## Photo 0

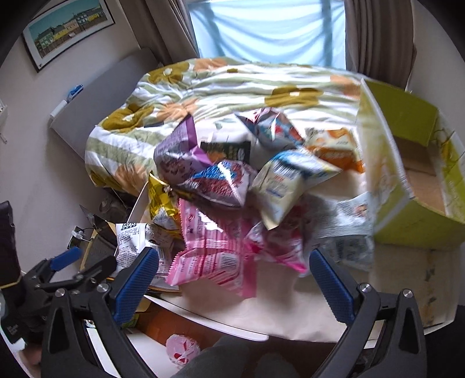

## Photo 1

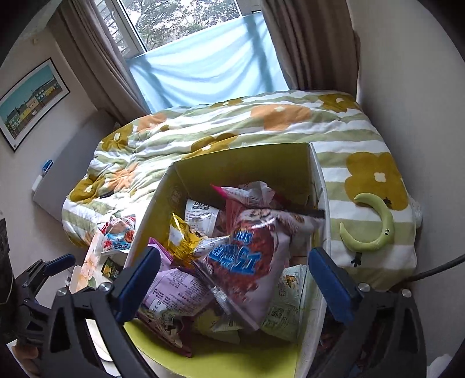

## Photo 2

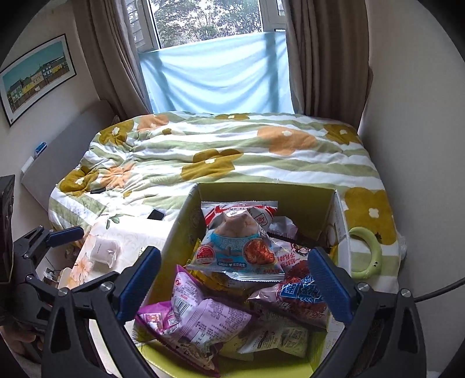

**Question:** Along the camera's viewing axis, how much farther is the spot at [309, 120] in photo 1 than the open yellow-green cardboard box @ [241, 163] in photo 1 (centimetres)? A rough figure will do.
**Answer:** 44 cm

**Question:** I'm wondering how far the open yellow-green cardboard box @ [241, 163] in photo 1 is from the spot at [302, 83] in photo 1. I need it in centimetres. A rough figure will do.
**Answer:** 112 cm

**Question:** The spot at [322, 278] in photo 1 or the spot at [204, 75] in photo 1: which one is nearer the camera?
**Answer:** the spot at [322, 278] in photo 1

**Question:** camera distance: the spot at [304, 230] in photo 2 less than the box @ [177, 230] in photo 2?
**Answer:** no

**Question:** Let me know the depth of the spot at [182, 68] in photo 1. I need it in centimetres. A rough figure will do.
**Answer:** 116 cm

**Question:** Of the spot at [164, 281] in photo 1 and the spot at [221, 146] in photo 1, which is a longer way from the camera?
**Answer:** the spot at [221, 146] in photo 1

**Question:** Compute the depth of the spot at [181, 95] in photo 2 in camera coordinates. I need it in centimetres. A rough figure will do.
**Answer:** 136 cm

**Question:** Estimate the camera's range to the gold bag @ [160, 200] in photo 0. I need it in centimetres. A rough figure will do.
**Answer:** 24 cm

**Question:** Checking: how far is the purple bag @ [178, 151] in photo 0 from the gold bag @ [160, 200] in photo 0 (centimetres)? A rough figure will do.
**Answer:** 7 cm

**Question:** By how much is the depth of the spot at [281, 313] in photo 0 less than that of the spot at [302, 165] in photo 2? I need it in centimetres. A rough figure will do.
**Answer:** 57 cm

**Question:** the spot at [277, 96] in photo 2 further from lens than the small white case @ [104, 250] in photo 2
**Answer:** yes

